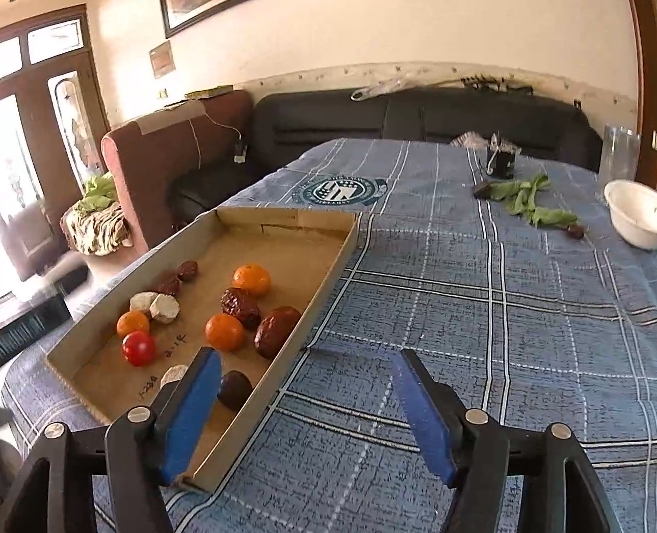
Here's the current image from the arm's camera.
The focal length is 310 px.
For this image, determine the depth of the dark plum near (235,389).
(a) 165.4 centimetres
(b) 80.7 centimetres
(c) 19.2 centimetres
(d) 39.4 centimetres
c
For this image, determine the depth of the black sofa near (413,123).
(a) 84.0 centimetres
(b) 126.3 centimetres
b
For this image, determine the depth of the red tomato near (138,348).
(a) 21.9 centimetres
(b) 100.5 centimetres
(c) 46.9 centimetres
a
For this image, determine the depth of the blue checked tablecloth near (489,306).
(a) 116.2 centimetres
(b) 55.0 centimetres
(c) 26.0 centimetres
c
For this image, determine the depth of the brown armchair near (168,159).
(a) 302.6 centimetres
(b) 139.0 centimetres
b
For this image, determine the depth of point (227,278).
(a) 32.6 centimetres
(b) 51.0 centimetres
a
